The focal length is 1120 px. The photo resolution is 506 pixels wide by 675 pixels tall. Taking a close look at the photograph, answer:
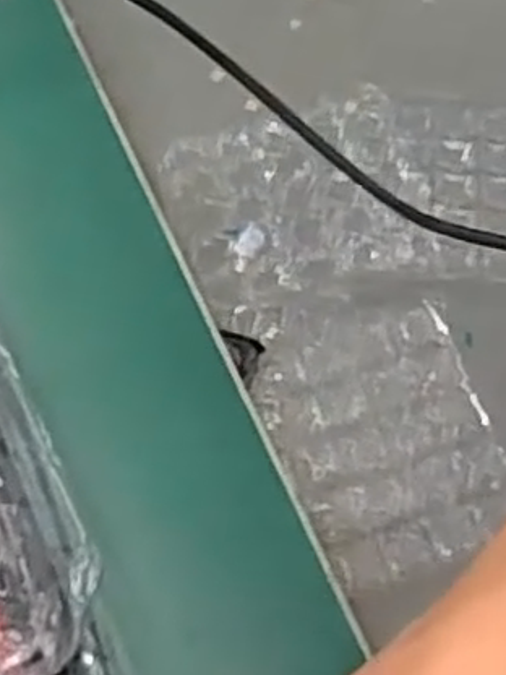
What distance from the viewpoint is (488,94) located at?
4.261 feet

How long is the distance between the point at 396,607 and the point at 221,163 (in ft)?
1.72

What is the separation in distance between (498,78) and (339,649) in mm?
1075

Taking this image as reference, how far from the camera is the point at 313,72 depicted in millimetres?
1284

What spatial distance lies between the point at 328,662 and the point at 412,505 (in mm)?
765

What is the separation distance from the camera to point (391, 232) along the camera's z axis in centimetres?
120.4

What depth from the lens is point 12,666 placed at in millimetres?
298

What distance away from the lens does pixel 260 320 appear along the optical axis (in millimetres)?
1189

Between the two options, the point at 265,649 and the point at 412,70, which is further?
the point at 412,70

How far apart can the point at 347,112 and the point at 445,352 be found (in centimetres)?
31.2

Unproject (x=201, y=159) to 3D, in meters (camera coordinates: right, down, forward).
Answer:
(-0.058, -0.204, 1.272)

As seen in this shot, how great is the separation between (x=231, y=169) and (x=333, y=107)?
5.51 inches

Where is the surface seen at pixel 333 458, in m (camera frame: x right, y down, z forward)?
(0.081, 0.120, 1.122)

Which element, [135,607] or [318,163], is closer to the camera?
[135,607]

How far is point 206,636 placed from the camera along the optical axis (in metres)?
0.35

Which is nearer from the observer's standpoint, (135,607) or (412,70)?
(135,607)

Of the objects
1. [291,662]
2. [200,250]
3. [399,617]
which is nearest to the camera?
[291,662]

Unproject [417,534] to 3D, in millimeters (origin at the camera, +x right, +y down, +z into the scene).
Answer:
(160, 190, 1089)

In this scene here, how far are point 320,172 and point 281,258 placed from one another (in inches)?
4.68

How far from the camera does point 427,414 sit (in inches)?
44.95

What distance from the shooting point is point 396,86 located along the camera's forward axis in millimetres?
1295

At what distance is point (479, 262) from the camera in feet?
3.92

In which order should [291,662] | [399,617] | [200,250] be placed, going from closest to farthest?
1. [291,662]
2. [399,617]
3. [200,250]
